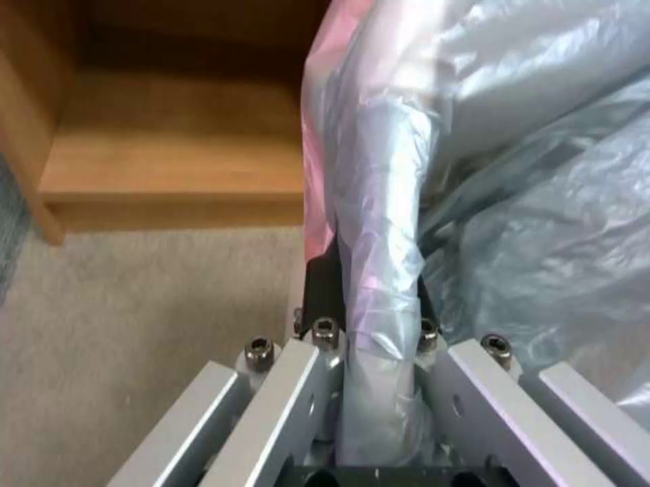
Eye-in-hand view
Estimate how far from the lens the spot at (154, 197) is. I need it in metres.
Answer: roughly 0.402 metres
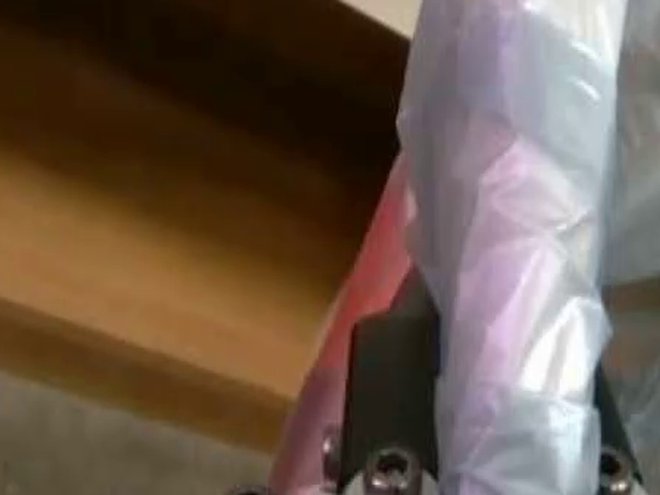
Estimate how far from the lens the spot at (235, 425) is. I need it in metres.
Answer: roughly 0.495 metres
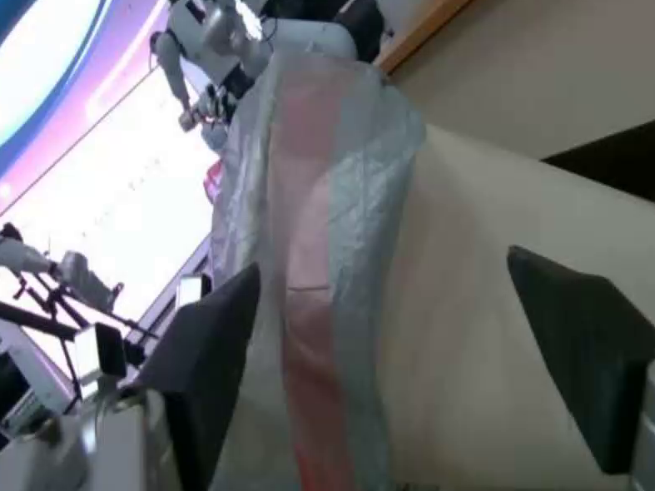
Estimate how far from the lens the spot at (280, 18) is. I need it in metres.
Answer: roughly 1.637 metres
